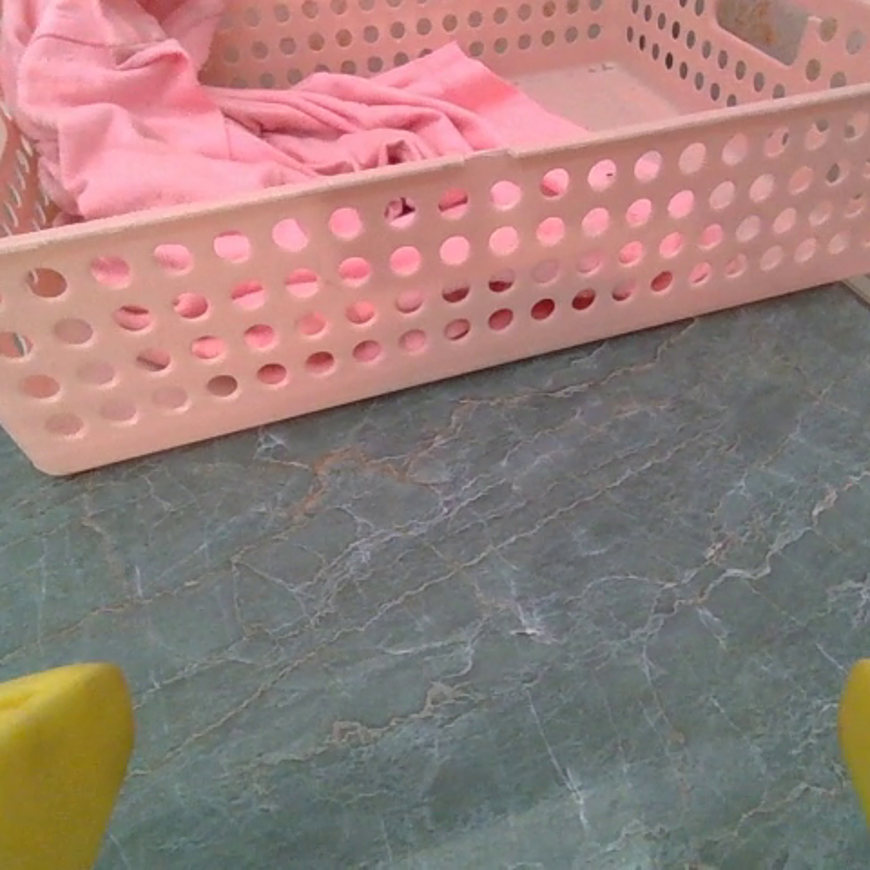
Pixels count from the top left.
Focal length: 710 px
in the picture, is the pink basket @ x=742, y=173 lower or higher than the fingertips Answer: Higher
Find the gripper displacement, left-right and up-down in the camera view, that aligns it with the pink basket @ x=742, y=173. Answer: 8.0 centimetres right and 4.8 centimetres up
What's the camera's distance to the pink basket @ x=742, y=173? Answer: About 21.7 centimetres
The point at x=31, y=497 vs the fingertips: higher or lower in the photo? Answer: Higher
